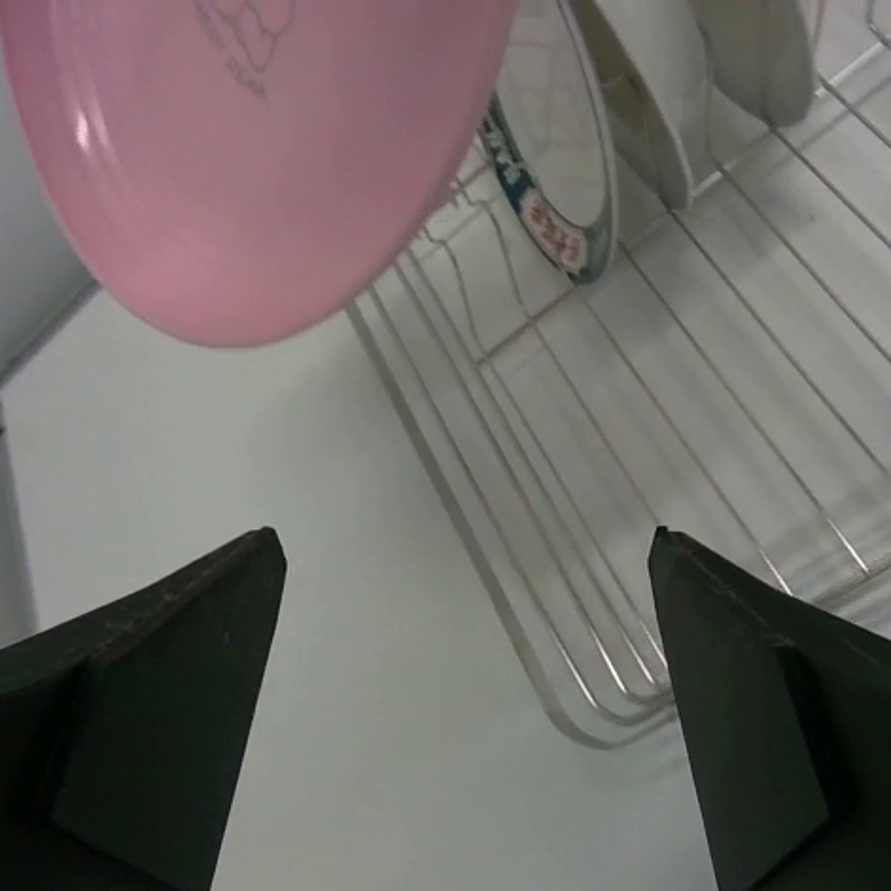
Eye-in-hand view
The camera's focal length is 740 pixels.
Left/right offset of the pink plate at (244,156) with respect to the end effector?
About 0.061 metres left, I think.

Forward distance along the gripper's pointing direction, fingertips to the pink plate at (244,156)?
Still 0.111 metres.

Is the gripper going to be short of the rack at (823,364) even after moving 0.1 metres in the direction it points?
Yes

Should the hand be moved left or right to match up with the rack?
Right, as far as I can tell.

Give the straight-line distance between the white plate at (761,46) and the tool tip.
Something like 0.265 metres.

